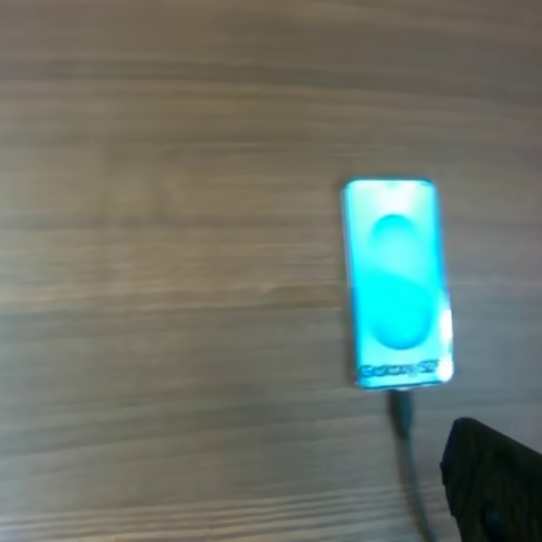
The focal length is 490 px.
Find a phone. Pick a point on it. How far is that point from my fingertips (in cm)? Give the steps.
Where the fingertips would meet: pixel (206, 444), depth ≈ 9.5 cm
Phone: pixel (389, 205), depth ≈ 34.4 cm
Ahead = object depth - fingertip depth = 34.4 - 9.5 = 24.9 cm
Right of the fingertips ≈ 12.6 cm
Down from the fingertips ≈ -8.1 cm
Distance = √(ahead² + right² + down²) = √(24.9² + 12.6² + (-8.1)²) = 29.1 cm
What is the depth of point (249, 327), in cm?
32.3
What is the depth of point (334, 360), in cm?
33.3
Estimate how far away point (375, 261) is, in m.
0.339
